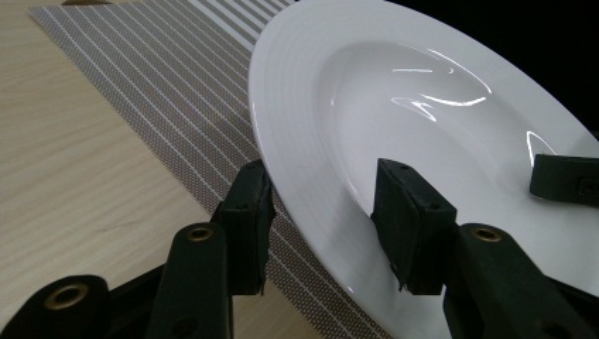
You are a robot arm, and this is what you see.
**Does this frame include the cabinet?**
no

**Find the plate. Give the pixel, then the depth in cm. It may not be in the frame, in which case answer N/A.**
368,106, 17.3 cm

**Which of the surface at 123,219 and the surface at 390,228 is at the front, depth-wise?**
the surface at 390,228

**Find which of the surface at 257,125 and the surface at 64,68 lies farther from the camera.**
the surface at 64,68

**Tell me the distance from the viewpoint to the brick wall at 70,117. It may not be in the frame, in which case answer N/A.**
N/A

